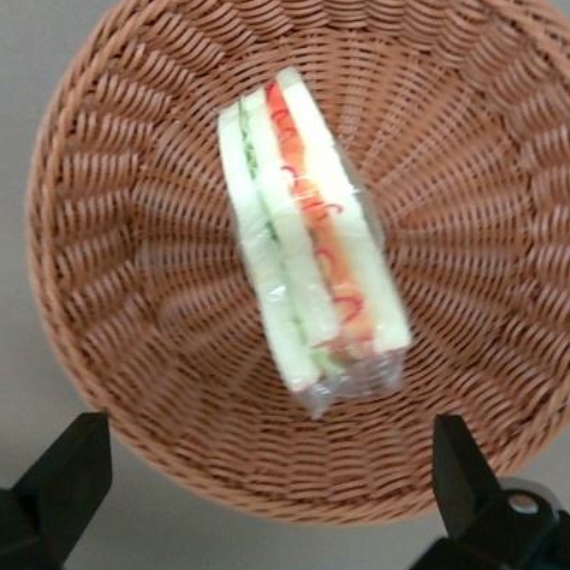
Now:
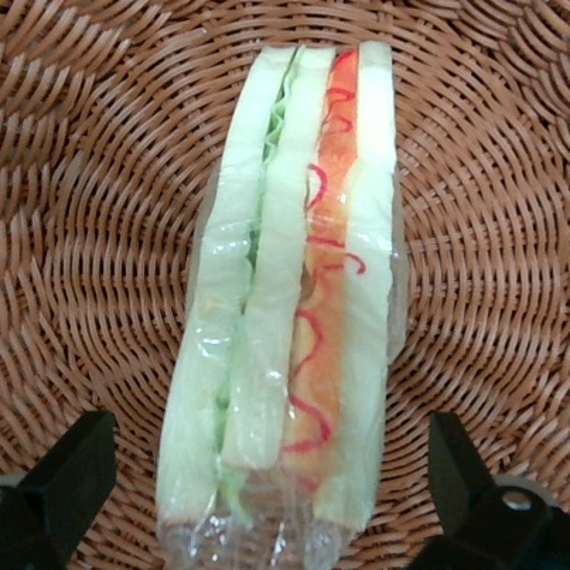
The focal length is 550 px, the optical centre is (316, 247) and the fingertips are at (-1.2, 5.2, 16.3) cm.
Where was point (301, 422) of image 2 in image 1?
[343, 306]
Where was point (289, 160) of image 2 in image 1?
[268, 171]
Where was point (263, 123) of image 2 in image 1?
[243, 158]
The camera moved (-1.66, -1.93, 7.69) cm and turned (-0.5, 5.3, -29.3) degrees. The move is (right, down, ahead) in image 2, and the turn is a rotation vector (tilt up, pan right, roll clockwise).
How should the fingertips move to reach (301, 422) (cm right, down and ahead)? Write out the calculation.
Match in image 1: (343, 306)
Lens distortion: small
With the camera's turn undone = (343, 306) rotated by (0.5, -5.3, 29.3) degrees = (263, 294)
Shift in y = 294 - 422 = -128 px
Pixels from centre = 294 - 247 = 47 px
Depth = (focal length * move down - pixels from centre * move ahead) / shift = (550 * (-1.93) - 47 * 7.69) / (-128) = (-1061.5 - 361.43) / (-128) = -1422.93 / (-128) = 11.1 cm
Right of the camera = (x - centre x) * depth / focal length = (301 - 316) * 11.1 / 550 = -0.3 cm
Down from the camera = (y - centre y) * depth / focal length = (422 - 247) * 11.1 / 550 = 3.5 cm
From the fingertips = (right, down, depth) - fingertips = (-0.3, 3.5, 11.1) - (-1.2, 5.2, 16.3) = (0.9, -1.7, -5.2) cm
Between the fingers? no
